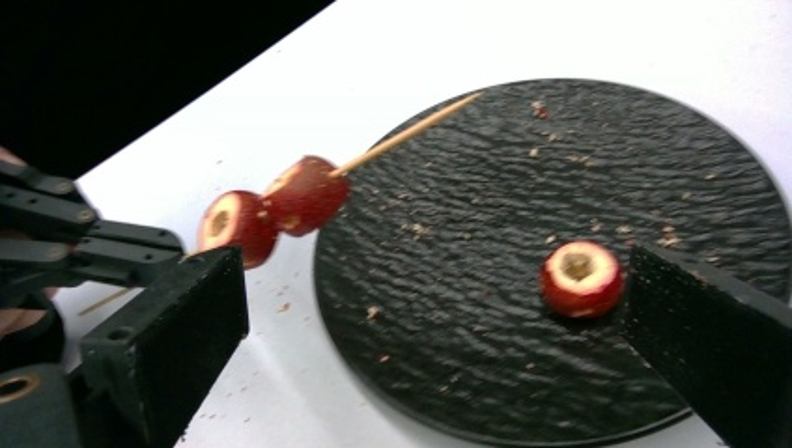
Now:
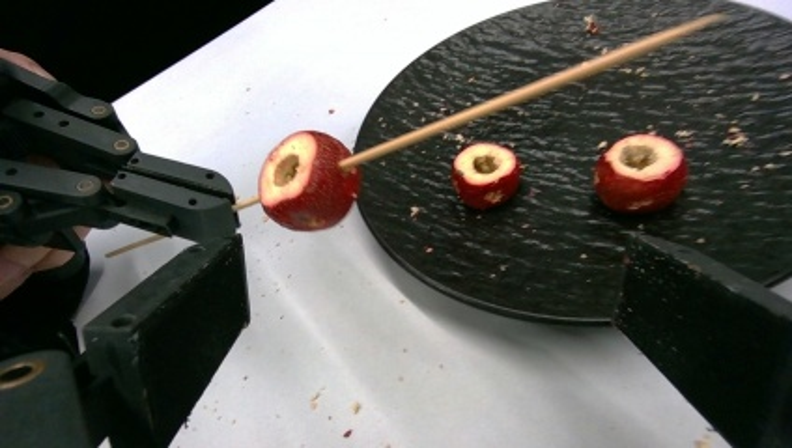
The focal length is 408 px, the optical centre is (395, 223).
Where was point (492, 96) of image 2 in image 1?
[449, 181]
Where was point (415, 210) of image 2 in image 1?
[373, 310]
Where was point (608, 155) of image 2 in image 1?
[550, 263]
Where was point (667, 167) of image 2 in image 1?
[603, 280]
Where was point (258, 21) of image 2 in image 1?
[231, 85]
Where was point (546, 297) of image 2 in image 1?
[492, 416]
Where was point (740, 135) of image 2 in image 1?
[674, 235]
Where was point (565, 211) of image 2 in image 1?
[514, 313]
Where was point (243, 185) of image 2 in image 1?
hidden
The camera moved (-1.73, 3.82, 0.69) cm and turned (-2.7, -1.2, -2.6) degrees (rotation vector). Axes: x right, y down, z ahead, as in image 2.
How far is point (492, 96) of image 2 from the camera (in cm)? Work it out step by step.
Same point in image 1: (449, 181)
Lens distortion: small
Without the rotation = (449, 181) rotated by (2.7, 1.2, 2.6) degrees = (460, 164)
Shift in y = 164 − 96 = 68 px
Pixels from centre = 164 − 223 = -59 px
Depth = (focal length × move down − pixels from centre × move ahead) ÷ shift = (408 × 3.82 − (-59) × 0.69) ÷ 68 = (1558.56 − (-40.71)) ÷ 68 = 1599.27 ÷ 68 = 23.5 cm
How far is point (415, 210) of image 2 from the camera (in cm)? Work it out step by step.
Same point in image 1: (373, 310)
Lens distortion: small
Without the rotation = (373, 310) rotated by (2.7, 1.2, 2.6) degrees = (378, 289)
Shift in y = 289 − 210 = 79 px
Pixels from centre = 289 − 223 = 66 px
Depth = (focal length × move down − pixels from centre × move ahead) ÷ shift = (408 × 3.82 − 66 × 0.69) ÷ 79 = (1558.56 − 45.54) ÷ 79 = 1513.02 ÷ 79 = 19.2 cm
